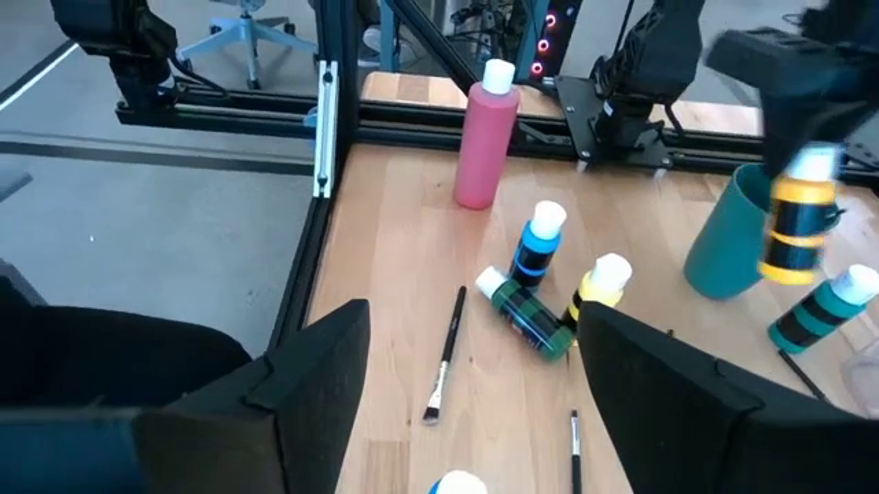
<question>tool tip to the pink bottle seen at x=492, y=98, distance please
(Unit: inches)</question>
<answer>About 13.7 inches.</answer>
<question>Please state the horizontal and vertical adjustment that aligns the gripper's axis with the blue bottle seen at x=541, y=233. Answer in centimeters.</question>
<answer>You'd move 7.8 centimeters right and 7.1 centimeters down.</answer>
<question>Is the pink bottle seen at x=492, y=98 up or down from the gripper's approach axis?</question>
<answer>Shift up.</answer>
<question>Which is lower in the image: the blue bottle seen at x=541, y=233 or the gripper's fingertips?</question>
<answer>The gripper's fingertips are lower in the image.</answer>
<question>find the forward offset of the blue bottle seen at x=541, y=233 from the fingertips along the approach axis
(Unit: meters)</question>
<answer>The blue bottle seen at x=541, y=233 is 0.266 meters ahead.</answer>
